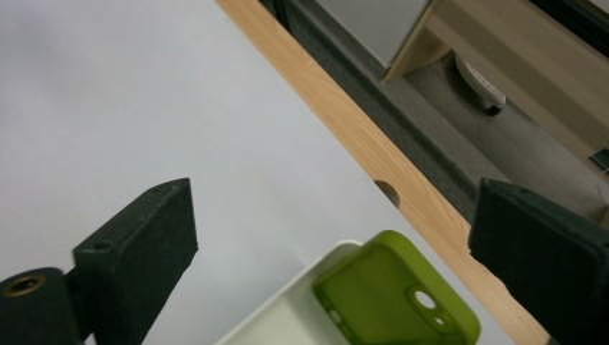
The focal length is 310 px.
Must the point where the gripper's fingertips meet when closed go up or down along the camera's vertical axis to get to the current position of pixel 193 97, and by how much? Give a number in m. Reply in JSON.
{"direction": "up", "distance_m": 0.099}

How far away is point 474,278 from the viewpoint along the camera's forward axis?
14.61 inches

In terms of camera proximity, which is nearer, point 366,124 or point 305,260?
point 305,260

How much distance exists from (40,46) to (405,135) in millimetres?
1321

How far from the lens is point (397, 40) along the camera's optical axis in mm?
1416

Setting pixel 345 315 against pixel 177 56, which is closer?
pixel 345 315

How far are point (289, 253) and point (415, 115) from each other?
4.544ft

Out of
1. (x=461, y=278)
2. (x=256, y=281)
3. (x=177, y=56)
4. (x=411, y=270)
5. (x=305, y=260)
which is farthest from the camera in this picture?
(x=177, y=56)

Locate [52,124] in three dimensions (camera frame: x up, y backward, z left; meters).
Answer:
(0.049, -0.315, 0.255)

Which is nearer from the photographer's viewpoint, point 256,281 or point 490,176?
point 256,281

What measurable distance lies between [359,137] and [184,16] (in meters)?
0.316

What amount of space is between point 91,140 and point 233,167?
0.145m

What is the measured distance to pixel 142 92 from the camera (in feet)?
1.205

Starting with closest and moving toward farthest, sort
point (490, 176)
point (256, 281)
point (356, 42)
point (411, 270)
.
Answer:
1. point (411, 270)
2. point (256, 281)
3. point (490, 176)
4. point (356, 42)

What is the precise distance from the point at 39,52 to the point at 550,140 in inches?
85.63

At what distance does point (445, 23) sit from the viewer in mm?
1267

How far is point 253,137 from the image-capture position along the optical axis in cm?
37.7

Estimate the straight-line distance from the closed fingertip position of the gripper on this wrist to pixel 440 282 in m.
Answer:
0.119

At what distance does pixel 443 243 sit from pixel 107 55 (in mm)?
478

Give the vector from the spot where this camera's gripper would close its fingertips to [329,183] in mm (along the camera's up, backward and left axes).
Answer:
(-7, -258, -22)

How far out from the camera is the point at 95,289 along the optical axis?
60 millimetres

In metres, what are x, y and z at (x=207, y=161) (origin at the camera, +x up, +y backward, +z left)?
(0.011, -0.341, 0.105)

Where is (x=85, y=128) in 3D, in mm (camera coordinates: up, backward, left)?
(45, -322, 227)

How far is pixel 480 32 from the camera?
3.887ft

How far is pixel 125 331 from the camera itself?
0.063m

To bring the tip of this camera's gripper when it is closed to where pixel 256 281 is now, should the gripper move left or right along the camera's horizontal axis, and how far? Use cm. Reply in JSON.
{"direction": "left", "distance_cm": 5.2}

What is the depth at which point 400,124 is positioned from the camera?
146.2 cm
